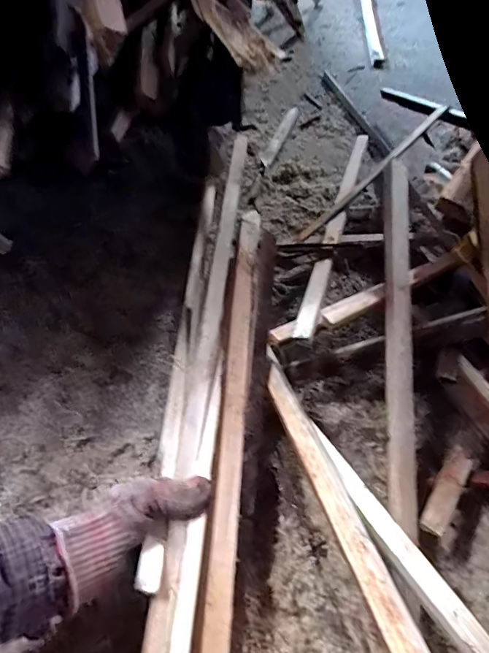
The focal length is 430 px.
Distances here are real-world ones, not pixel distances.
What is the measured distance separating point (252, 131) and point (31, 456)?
0.645 m

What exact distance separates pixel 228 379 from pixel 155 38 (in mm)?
416

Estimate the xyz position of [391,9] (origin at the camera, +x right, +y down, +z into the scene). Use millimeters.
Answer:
(387, -832, 1130)

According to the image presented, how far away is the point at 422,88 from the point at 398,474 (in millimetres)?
865

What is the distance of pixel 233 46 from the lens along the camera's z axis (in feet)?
0.718

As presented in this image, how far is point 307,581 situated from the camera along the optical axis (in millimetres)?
359

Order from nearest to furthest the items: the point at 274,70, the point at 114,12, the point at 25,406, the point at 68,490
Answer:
the point at 114,12
the point at 68,490
the point at 25,406
the point at 274,70

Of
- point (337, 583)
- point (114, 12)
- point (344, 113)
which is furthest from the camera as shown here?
point (344, 113)

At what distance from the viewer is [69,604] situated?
12.04 inches

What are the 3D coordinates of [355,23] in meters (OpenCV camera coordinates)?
(0.283, -0.771, 1.092)

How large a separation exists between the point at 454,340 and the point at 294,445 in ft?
0.615

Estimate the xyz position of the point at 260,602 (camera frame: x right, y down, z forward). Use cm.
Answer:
(1.3, 23.3, 36.4)

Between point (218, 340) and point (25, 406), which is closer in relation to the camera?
point (218, 340)

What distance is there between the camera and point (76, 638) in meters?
0.360

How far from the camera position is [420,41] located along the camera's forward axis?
1.017 metres

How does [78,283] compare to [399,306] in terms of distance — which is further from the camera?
[78,283]

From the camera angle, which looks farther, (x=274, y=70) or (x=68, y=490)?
(x=274, y=70)

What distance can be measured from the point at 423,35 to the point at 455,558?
114.9cm

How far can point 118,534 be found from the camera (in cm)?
32.9

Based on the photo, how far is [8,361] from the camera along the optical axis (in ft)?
1.687

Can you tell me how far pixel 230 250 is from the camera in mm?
499

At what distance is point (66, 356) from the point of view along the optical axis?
52.0 cm

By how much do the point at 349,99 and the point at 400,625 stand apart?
874 millimetres
